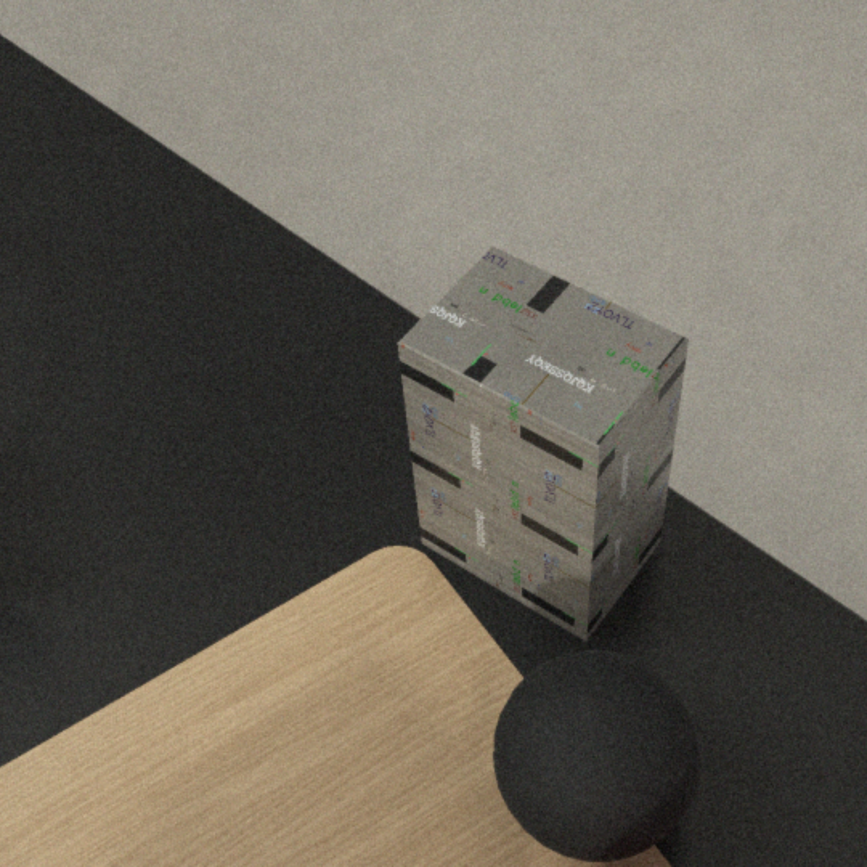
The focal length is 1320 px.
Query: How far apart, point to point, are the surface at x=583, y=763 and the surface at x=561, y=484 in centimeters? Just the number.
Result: 8.9
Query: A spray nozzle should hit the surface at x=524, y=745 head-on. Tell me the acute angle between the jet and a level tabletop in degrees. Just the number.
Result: 42
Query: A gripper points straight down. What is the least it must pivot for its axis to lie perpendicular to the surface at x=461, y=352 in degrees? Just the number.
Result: 0
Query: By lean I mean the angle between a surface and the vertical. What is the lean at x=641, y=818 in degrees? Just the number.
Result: 26
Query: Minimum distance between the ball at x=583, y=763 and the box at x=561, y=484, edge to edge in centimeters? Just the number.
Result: 2.6
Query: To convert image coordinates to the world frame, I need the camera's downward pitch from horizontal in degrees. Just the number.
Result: 52
